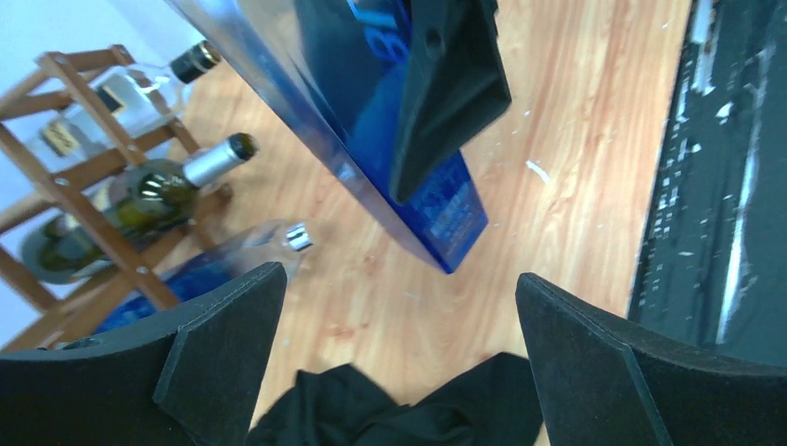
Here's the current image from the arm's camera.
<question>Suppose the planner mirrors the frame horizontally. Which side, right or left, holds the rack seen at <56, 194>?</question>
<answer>right</answer>
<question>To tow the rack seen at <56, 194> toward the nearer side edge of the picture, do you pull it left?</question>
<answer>yes</answer>
